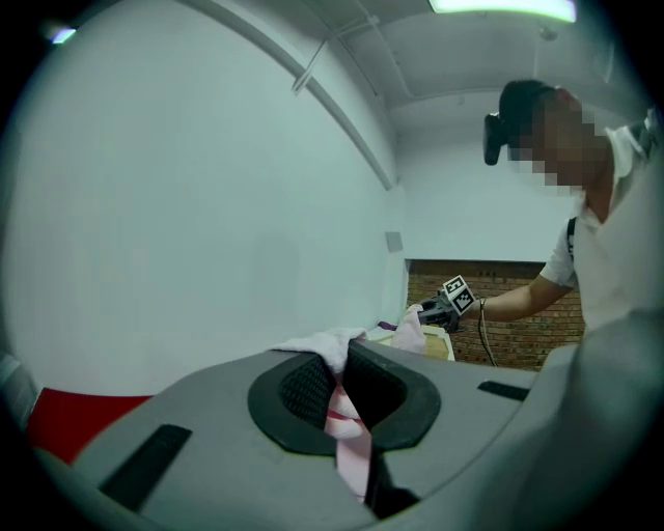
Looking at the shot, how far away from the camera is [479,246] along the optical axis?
1.09m

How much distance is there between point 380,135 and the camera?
1.20m

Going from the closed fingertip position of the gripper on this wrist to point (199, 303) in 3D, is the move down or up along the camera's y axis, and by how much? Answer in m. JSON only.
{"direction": "down", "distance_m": 0.055}

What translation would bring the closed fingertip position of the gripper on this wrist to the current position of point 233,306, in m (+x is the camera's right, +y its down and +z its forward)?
(-0.307, 0.077, 0.293)

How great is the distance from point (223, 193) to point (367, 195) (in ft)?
3.18

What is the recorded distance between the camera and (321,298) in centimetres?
71.9

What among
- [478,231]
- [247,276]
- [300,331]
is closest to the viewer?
[247,276]

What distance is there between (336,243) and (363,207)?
1.361ft

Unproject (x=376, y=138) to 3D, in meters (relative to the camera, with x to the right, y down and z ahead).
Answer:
(0.341, -1.062, 1.125)

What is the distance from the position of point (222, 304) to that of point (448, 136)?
247.0 cm

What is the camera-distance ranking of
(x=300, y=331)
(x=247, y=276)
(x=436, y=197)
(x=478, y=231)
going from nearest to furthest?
(x=247, y=276) < (x=300, y=331) < (x=478, y=231) < (x=436, y=197)

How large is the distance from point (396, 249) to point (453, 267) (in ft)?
1.95

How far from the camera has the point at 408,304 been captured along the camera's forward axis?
1.51 meters

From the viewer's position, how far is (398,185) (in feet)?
5.09

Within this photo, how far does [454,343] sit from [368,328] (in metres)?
0.89

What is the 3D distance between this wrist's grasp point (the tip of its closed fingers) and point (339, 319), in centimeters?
78.7

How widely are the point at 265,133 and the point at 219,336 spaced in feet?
2.25

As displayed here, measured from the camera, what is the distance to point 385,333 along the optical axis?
42.94 inches

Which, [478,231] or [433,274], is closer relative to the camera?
[478,231]

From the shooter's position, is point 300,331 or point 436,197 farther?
point 436,197

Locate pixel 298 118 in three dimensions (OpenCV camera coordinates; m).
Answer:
(-0.171, -0.645, 0.551)

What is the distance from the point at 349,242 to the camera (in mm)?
907

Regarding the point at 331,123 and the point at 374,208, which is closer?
the point at 331,123

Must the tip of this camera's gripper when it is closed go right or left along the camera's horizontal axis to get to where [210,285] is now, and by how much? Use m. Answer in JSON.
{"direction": "left", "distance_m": 0.343}

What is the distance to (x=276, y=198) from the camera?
512 mm

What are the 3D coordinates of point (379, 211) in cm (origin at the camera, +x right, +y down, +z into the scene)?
(36.5, -43.4, 128.0)

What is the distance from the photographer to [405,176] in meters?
1.55
